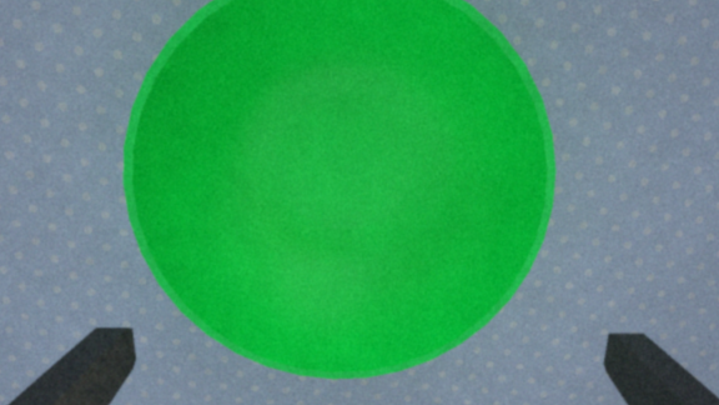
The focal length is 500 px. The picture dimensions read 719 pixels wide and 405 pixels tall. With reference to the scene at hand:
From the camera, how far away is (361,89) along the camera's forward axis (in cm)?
20.0

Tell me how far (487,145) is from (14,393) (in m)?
0.25

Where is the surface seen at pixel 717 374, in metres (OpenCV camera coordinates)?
(0.181, 0.087, 0.249)

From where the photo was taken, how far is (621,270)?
231 millimetres

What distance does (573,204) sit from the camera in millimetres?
221

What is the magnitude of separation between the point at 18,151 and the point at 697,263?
1.003ft

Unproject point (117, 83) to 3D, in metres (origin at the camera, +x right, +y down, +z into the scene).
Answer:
(-0.098, -0.048, 0.203)

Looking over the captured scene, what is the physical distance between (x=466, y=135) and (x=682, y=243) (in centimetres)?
12.1

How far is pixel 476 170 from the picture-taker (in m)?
0.20

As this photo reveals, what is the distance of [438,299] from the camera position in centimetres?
20.0

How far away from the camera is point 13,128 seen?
0.681 feet

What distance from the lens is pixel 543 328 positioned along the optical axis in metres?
0.24

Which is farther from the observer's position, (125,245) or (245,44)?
(125,245)

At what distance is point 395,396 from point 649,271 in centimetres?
13.6

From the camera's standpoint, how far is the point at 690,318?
0.783 feet
